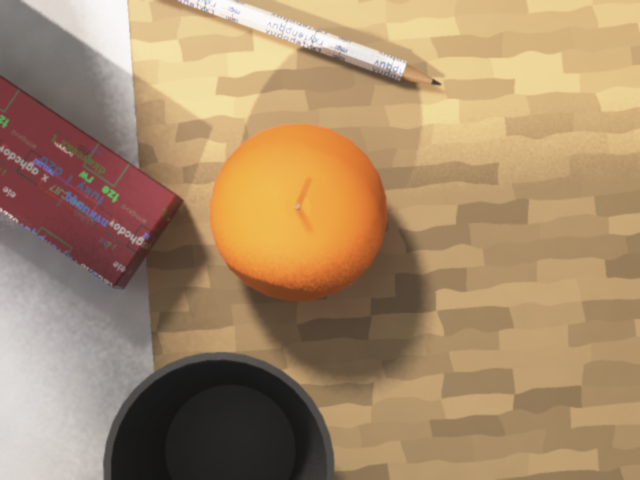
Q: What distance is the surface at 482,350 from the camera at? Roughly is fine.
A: 71 cm
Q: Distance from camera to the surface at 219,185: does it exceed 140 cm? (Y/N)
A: N
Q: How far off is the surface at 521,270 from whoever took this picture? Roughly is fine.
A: 71 cm
